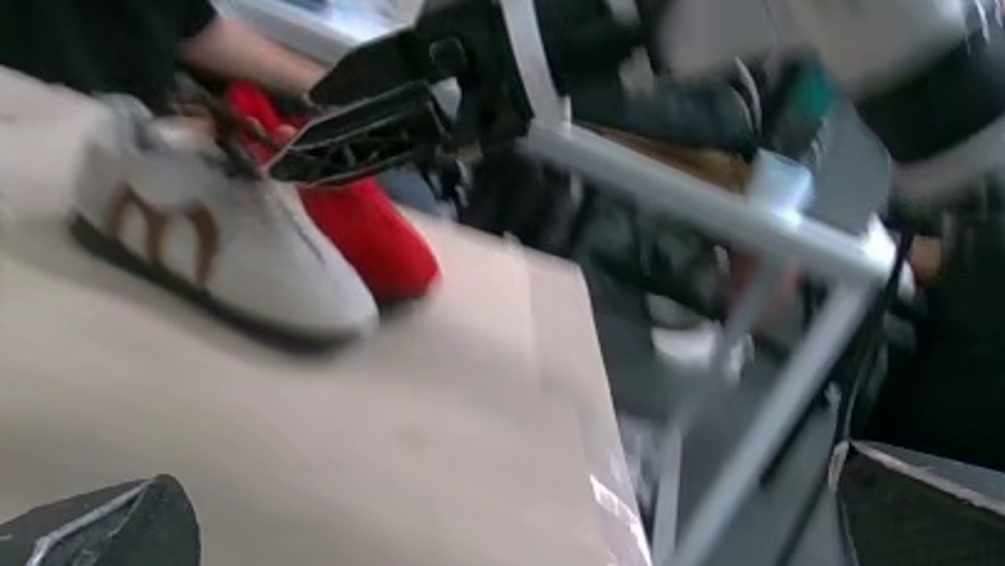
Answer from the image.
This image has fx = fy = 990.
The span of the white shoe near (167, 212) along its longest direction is 15 cm.
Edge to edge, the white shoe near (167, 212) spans 6 cm.
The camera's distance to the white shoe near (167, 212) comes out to 44 cm.
